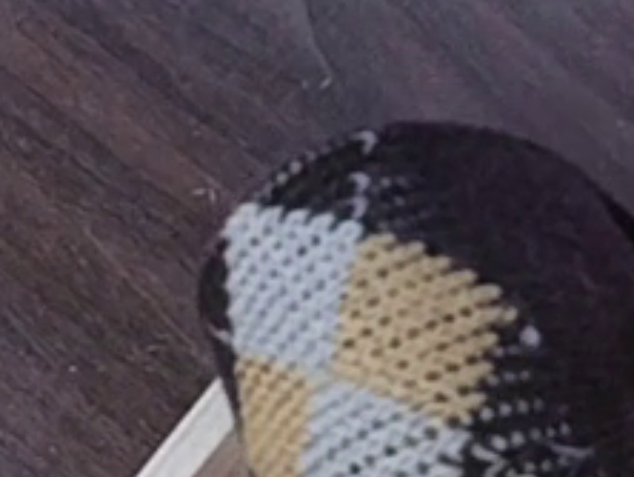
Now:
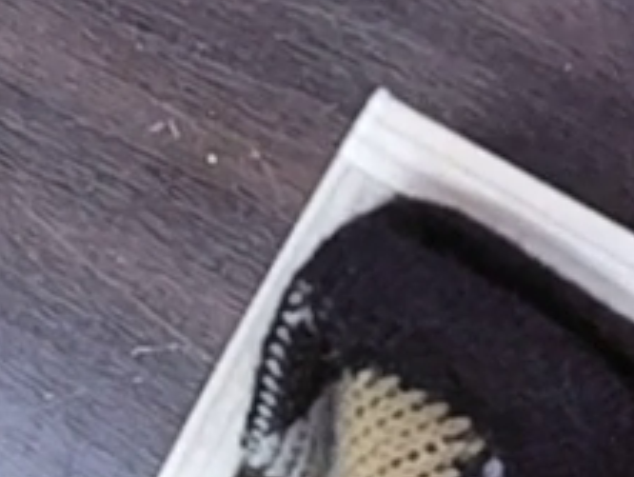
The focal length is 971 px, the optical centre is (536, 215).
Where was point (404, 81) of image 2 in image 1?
hidden
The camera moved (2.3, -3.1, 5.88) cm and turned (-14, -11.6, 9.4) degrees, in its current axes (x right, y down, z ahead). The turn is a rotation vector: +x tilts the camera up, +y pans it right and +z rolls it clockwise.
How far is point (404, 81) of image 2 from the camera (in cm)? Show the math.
In image 1: hidden, so can't triangulate
Depth by eye ~ 13.8 cm
